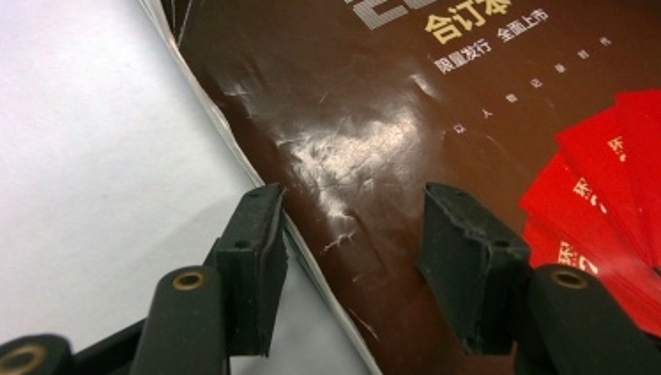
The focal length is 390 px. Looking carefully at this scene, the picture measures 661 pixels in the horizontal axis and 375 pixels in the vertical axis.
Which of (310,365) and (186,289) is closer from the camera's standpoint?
(186,289)

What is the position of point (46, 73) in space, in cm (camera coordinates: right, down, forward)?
(-10.2, -4.1, 13.5)

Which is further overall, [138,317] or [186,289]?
[138,317]

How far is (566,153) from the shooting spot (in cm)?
13.5

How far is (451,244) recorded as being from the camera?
8.4 centimetres

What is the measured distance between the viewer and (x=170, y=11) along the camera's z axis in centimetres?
14.6

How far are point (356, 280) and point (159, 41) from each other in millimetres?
117

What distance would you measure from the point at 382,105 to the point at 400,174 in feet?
0.095

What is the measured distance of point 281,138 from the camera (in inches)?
4.72

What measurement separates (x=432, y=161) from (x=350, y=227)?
3.8 cm

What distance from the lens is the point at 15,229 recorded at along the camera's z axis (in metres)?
0.111

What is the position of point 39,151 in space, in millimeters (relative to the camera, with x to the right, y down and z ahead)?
(-95, -12, 122)

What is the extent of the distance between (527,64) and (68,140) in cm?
17.4

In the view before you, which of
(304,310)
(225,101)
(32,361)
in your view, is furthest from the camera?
(225,101)

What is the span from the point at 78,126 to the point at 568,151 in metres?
0.169

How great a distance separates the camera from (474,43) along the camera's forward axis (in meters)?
0.159

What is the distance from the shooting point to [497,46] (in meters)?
0.160

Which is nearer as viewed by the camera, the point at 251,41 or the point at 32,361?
the point at 32,361

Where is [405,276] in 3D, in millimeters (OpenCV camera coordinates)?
(20, 24, 103)

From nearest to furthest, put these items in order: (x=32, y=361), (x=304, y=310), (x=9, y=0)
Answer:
(x=32, y=361), (x=304, y=310), (x=9, y=0)

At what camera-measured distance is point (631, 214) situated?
121mm

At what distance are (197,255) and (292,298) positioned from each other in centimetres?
3.6

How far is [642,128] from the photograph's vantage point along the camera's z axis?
14.3 cm
